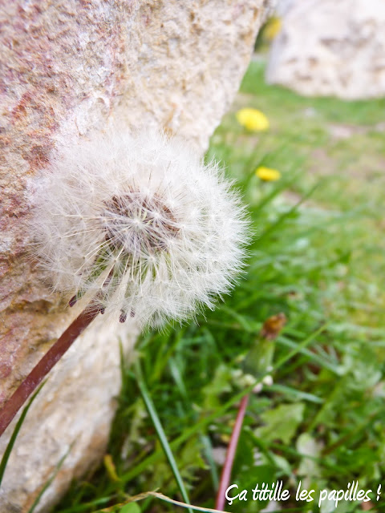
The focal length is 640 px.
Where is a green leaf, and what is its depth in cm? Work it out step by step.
Location: (281, 422)
Edge pixels: (258, 437), (304, 405)
Size in the image = sqrt((304 - 258)**2 + (437 - 405)**2) = 56 px
Physical size ~ 2.2 cm
Depth = focal length * physical size / size in the image = 640 * 2.2 / 56 = 25.1 cm
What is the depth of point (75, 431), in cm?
21.5
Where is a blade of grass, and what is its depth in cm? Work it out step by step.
Location: (218, 409)
Edge pixels: (122, 480), (326, 326)
Size in the image = sqrt((326 - 122)**2 + (480 - 326)**2) = 256 px
Physical size ~ 8.5 cm
Depth = focal length * physical size / size in the image = 640 * 8.5 / 256 = 21.2 cm
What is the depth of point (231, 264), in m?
0.177
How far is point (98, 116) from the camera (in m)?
0.176
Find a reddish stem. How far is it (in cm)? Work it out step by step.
Location: (231, 454)
Edge pixels: (217, 509), (247, 393)
Size in the image = sqrt((247 - 217)**2 + (509 - 393)**2) = 120 px
Physical size ~ 4.0 cm
Depth = focal length * physical size / size in the image = 640 * 4.0 / 120 = 21.3 cm
